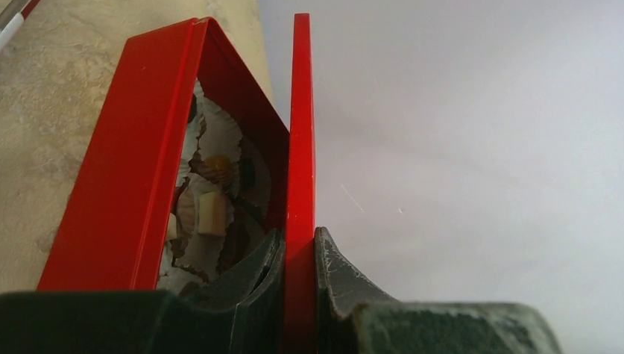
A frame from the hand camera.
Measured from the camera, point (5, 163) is 15 centimetres away.
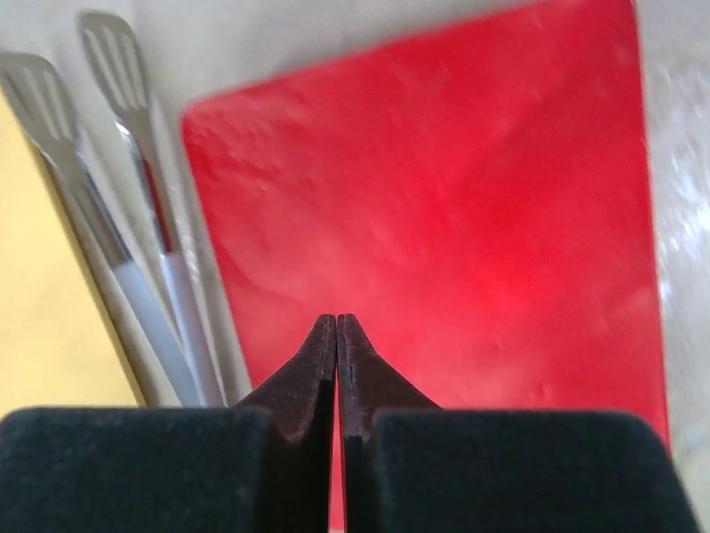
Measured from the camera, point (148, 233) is 33 centimetres away.
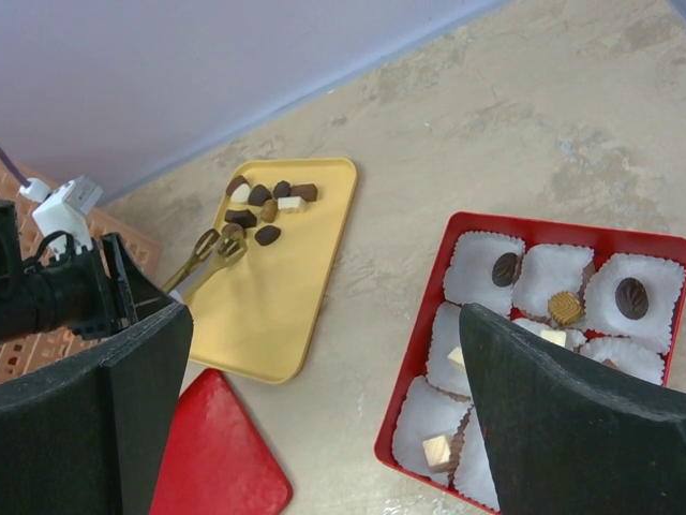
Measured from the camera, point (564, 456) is 9 centimetres away.
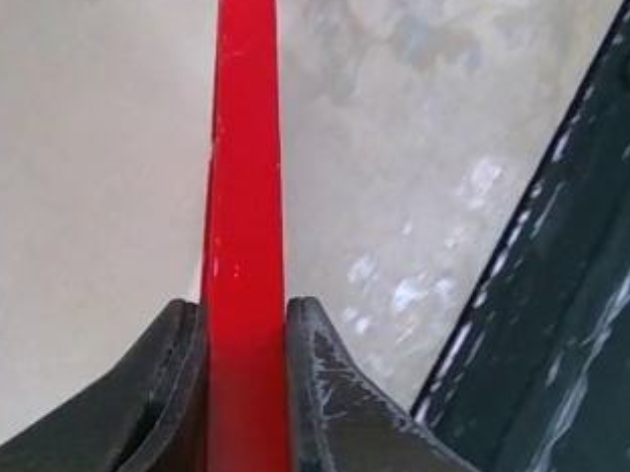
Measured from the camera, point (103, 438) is 9 centimetres away.
